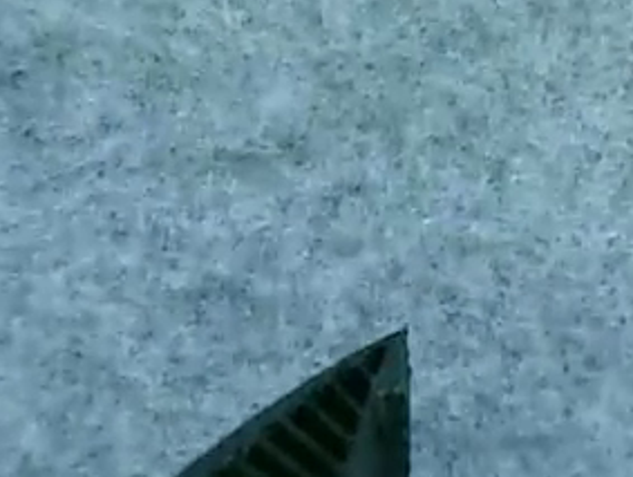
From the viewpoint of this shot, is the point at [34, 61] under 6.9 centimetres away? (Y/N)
N
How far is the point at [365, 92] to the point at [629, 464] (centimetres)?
Estimated: 6 centimetres.
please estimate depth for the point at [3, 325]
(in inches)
6 inches or so.
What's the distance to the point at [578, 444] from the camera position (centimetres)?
It's 13 centimetres away.
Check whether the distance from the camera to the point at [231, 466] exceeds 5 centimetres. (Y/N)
Y
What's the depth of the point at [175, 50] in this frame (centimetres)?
About 14 centimetres.
